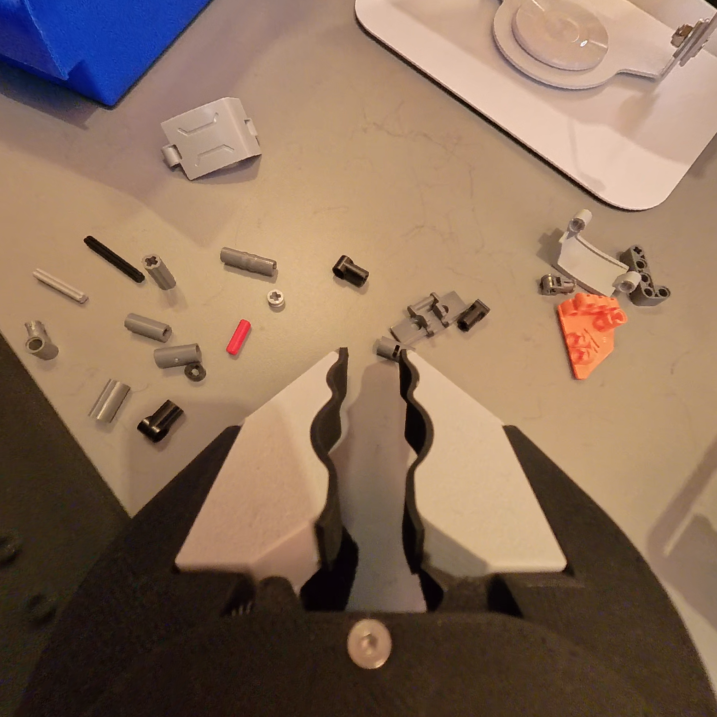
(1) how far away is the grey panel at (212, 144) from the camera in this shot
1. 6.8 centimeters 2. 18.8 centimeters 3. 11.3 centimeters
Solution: 2.
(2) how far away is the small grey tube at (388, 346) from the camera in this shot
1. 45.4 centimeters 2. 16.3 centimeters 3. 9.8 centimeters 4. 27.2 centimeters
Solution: 2.
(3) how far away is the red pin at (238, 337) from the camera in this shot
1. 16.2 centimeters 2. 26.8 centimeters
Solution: 1.
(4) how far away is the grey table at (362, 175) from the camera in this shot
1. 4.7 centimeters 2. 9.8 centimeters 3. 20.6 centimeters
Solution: 3.
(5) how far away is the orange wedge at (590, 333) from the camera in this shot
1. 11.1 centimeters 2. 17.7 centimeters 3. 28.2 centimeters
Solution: 2.
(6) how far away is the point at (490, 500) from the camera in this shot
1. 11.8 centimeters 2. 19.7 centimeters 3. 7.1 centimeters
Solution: 3.
